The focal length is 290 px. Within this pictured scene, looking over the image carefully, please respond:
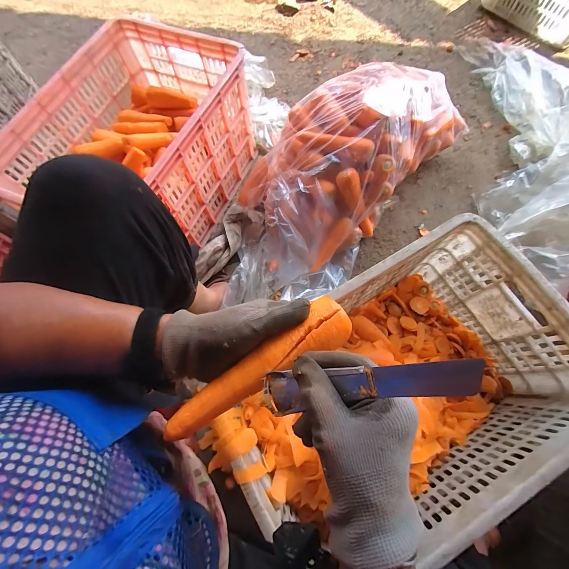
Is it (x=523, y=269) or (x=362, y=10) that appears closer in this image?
(x=523, y=269)

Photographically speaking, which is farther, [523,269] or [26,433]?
[523,269]

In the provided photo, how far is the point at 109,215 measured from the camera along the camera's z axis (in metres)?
0.319

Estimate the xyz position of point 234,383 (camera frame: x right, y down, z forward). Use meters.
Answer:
(-0.046, 0.091, 0.270)

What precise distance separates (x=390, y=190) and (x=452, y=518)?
0.583 metres

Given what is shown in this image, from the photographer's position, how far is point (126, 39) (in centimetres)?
71.2

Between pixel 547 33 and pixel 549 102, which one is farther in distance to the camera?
pixel 547 33

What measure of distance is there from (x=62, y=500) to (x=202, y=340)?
0.441ft

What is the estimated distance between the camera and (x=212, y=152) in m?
0.679

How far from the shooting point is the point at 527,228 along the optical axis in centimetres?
67.5

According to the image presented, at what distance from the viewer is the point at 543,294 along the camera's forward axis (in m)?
0.445

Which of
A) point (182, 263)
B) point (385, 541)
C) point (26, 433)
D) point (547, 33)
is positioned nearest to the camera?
point (385, 541)

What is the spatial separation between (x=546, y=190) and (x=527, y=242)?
0.150m

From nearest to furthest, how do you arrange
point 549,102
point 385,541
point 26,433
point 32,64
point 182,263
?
point 385,541 → point 26,433 → point 182,263 → point 549,102 → point 32,64

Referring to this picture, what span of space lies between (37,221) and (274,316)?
0.854ft

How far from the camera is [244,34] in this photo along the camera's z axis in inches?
42.29

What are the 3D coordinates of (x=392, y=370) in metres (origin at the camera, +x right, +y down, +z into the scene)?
(0.073, 0.058, 0.196)

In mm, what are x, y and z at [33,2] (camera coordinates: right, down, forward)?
(-1006, -1130, 1173)

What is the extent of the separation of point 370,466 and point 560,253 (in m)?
0.732

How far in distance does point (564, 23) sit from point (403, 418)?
1.356 meters

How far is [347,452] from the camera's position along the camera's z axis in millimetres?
192

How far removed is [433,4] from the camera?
3.389ft

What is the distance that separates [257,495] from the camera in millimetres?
370
